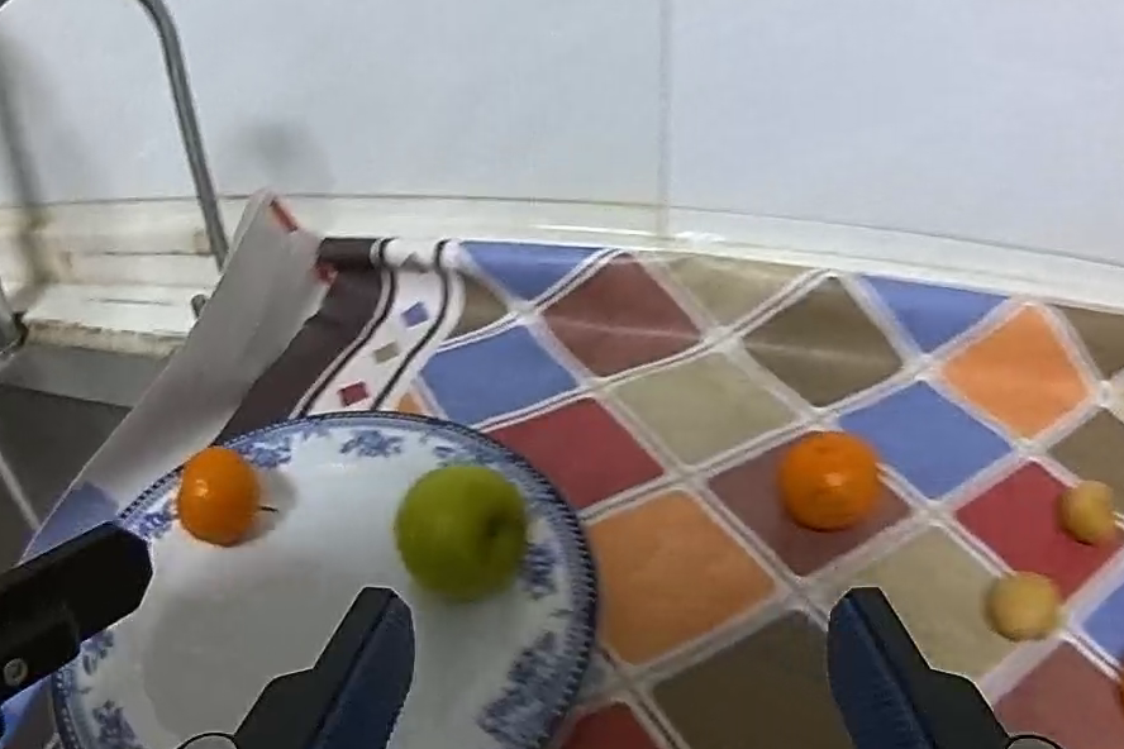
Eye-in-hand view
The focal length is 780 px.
(1) In this wrist-camera shot, is the small orange at (830, 480) to the right or the left of the green apple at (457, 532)?
Solution: right
(2) Is the small orange at (830, 480) narrow enough to grasp if the fingers open to 3 cm? True or false?
Solution: false
(3) Which way must the small orange at (830, 480) move to reach the blue-rimmed white plate at (225, 616), left or right?
Solution: left
(4) The small orange at (830, 480) won't move. To reach it, does the blue-rimmed white plate at (225, 616) go up or down in the image?
Solution: up
(5) Please say whether the green apple is too wide for gripper fingers that open to 2 cm. True or false?
Solution: true
